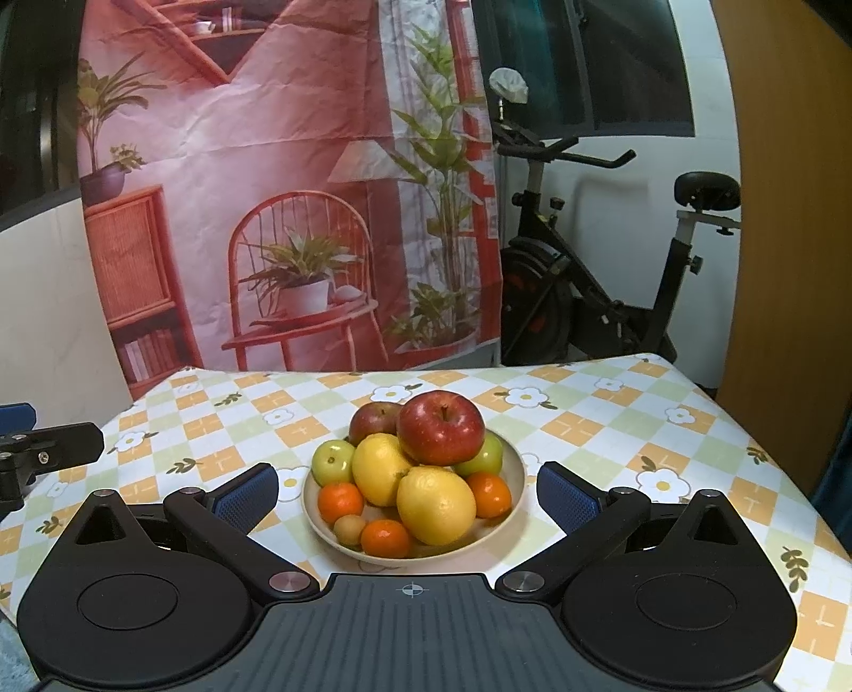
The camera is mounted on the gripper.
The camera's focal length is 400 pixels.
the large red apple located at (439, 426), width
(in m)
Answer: 0.067 m wide.
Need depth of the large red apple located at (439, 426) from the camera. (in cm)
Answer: It's 28.9 cm away.
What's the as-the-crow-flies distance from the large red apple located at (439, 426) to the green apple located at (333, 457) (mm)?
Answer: About 109 mm, straight-line.
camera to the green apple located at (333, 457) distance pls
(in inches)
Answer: It's roughly 13.4 in from the lens.
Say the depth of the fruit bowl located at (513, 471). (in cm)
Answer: Close to 33.7 cm.
